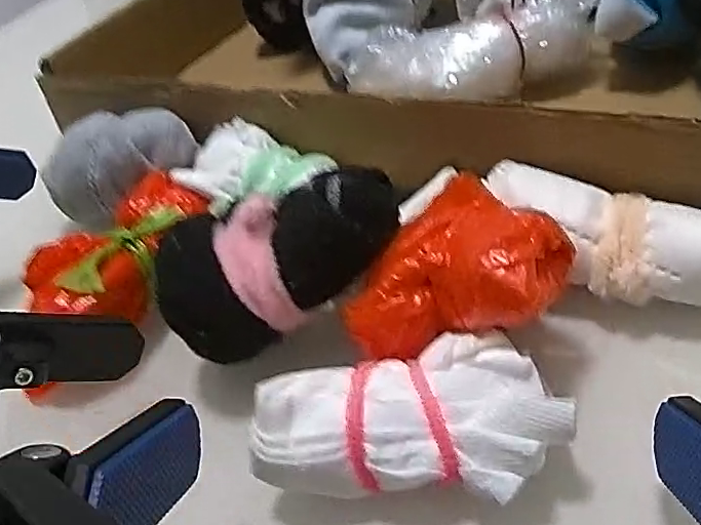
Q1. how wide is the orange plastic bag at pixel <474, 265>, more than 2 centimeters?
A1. Yes.

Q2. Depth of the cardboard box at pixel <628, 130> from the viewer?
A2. Approx. 19.7 centimeters.

